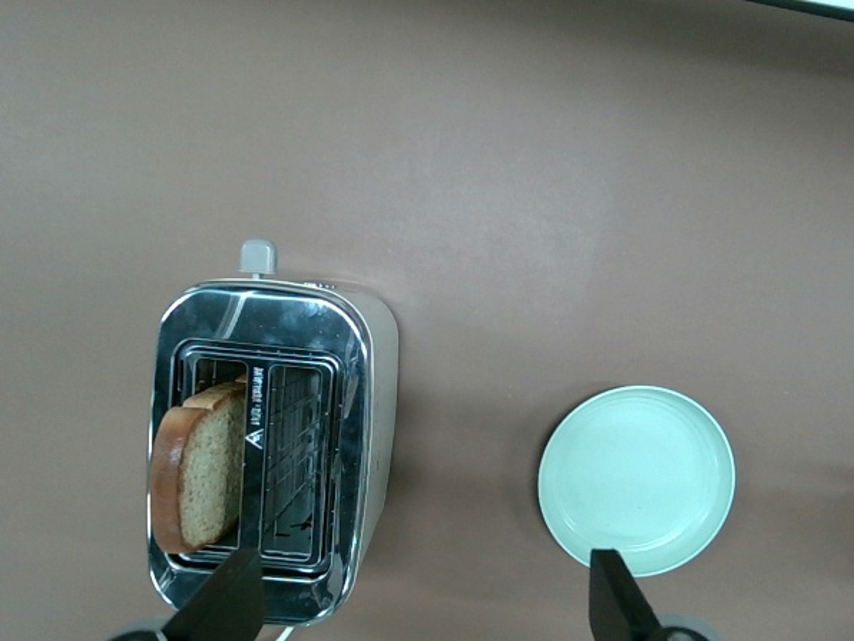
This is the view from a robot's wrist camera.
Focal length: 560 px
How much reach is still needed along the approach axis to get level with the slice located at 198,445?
Roughly 192 mm ahead of the tips.
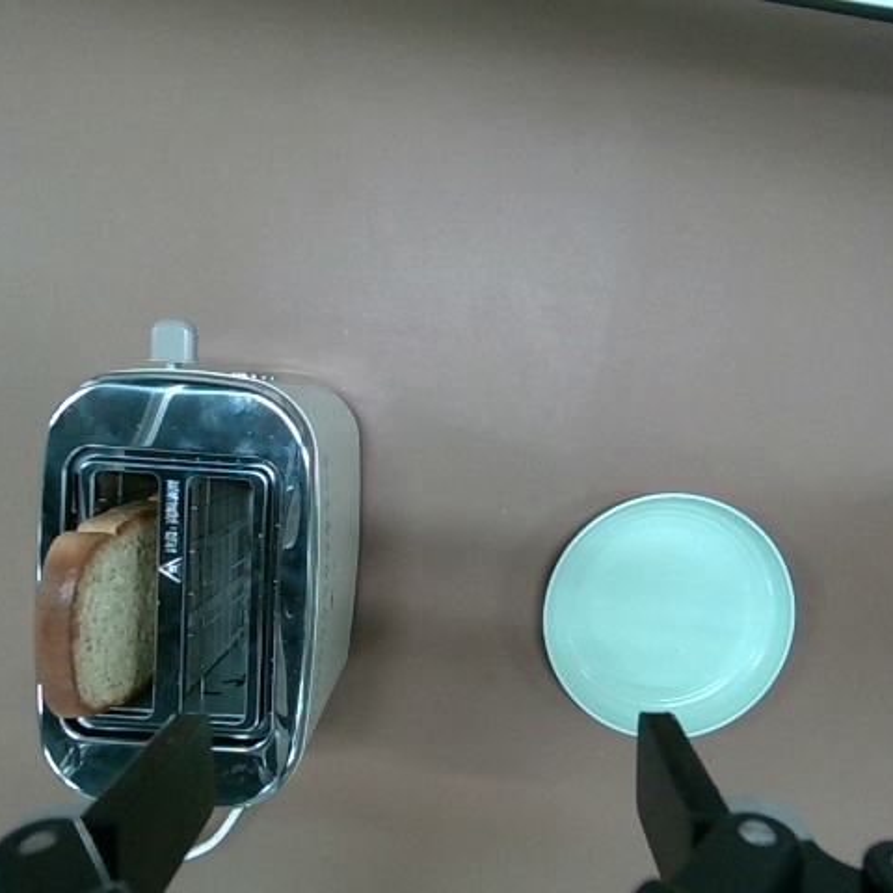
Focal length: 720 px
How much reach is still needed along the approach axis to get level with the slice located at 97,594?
Roughly 202 mm ahead of the tips.
